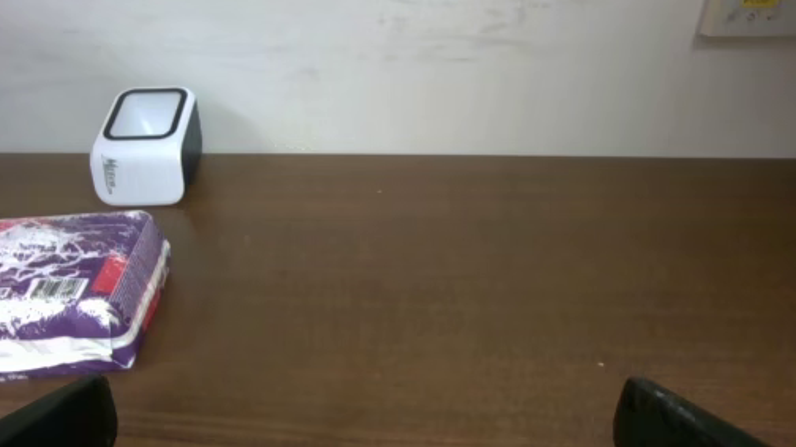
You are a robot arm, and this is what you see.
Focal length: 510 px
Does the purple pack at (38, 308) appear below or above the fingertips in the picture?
above
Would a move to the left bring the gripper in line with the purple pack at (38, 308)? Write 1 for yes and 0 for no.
1
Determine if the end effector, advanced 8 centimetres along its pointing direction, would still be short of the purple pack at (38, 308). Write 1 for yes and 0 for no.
1
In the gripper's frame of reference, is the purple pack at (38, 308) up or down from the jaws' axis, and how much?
10.3 centimetres down
